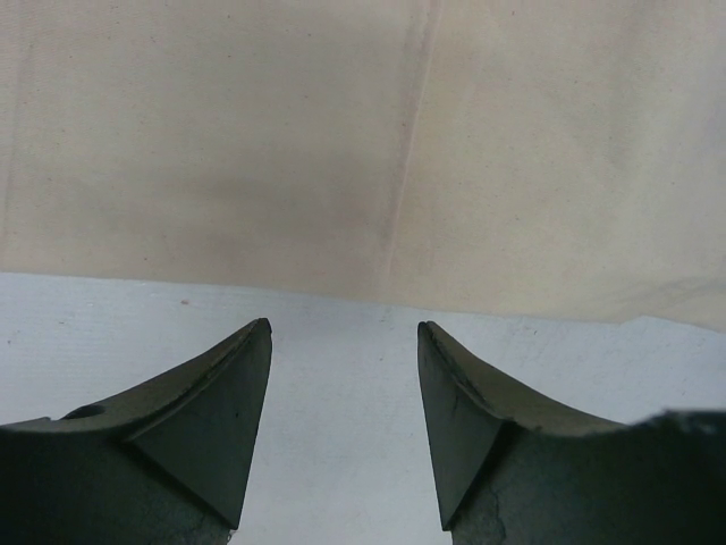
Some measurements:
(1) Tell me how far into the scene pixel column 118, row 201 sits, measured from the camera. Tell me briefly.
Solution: Pixel column 118, row 201 sits about 7 in away.
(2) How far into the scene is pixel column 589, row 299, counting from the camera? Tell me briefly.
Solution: The camera is 11 in from pixel column 589, row 299.
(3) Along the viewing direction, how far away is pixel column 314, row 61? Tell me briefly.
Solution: Looks like 7 in.
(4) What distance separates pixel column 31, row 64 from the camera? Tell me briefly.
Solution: 6 in from the camera.
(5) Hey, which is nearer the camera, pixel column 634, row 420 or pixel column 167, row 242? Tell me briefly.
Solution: Pixel column 167, row 242 is closer to the camera.
